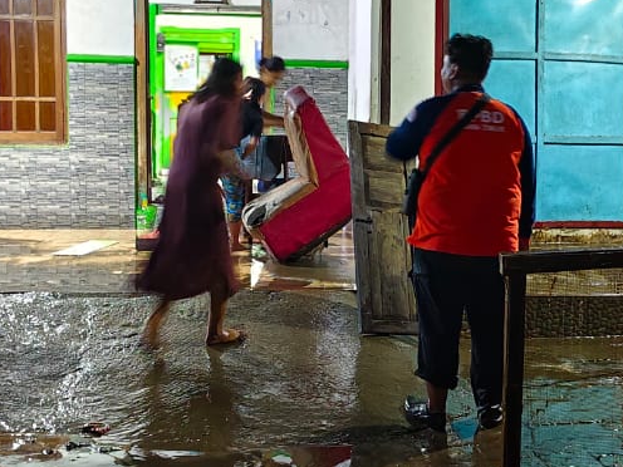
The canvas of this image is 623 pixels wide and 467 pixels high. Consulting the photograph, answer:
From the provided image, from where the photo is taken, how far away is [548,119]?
8864 mm

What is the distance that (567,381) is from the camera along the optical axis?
573 cm

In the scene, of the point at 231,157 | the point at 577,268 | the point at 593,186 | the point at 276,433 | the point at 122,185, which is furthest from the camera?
the point at 122,185

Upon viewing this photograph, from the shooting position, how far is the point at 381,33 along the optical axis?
8.23m

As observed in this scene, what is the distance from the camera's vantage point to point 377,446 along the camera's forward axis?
449 cm

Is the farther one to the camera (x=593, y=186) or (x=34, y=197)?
(x=34, y=197)

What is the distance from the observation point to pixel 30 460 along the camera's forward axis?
4339 millimetres

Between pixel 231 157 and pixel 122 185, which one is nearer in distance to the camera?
pixel 231 157

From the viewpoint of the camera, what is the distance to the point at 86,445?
4544mm

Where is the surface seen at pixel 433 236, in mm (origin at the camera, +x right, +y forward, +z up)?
(552, 4437, -14)

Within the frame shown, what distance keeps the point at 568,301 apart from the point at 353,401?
89.7 inches

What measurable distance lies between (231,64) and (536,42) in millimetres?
4040

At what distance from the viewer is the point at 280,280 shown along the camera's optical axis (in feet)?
26.6

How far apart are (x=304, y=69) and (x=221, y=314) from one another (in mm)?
6107

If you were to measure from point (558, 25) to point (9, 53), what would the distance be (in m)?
6.53

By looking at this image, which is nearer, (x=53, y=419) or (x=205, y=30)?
(x=53, y=419)

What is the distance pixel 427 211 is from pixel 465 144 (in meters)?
0.36

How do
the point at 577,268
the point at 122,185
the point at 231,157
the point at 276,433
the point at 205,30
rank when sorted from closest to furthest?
the point at 577,268 → the point at 276,433 → the point at 231,157 → the point at 122,185 → the point at 205,30

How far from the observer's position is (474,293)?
4.47 meters

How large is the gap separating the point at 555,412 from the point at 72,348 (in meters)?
2.97

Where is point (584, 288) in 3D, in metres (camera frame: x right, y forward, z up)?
(1.99, 7.10, -0.40)

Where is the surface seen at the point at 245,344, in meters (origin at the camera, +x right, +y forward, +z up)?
(-0.40, 6.27, -0.69)

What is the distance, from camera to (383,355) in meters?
6.12
